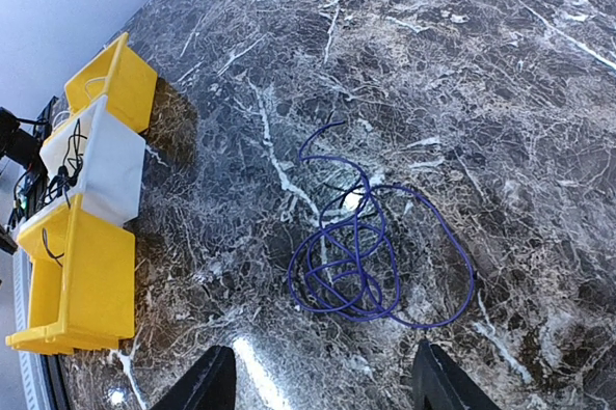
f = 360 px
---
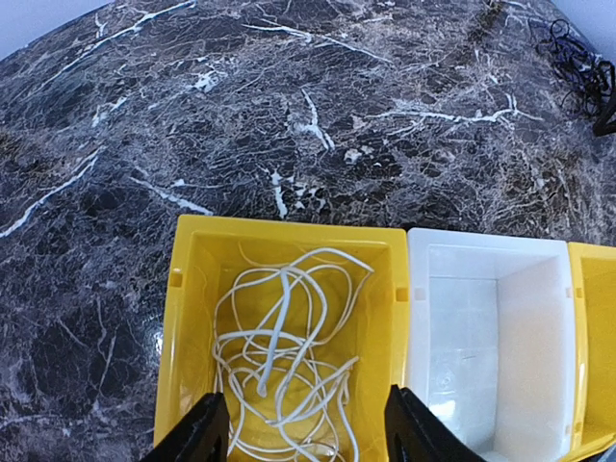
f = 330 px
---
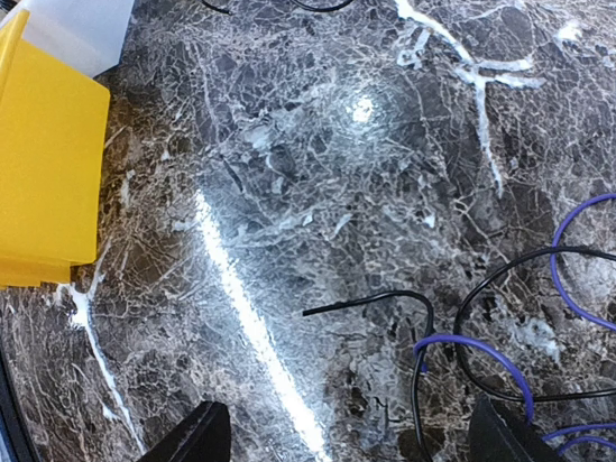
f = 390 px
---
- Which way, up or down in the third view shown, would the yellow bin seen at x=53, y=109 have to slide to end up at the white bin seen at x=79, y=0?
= up
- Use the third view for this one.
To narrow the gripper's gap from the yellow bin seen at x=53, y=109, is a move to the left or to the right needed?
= left
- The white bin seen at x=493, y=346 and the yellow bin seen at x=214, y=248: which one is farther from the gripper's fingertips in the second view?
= white bin
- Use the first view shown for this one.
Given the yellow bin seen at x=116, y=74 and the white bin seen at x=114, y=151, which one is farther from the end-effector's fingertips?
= yellow bin
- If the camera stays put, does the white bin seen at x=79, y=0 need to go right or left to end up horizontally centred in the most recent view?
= right
